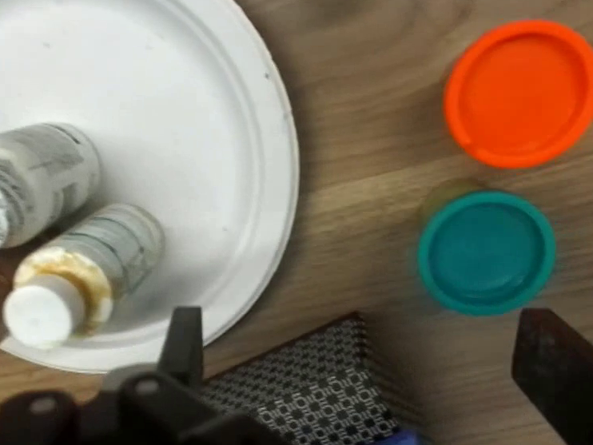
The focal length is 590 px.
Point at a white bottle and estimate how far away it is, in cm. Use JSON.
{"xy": [82, 272], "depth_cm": 23.0}
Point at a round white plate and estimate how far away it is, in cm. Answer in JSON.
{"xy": [104, 42], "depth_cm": 27.3}
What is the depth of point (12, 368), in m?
0.34
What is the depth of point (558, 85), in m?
0.21
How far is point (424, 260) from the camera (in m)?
0.23
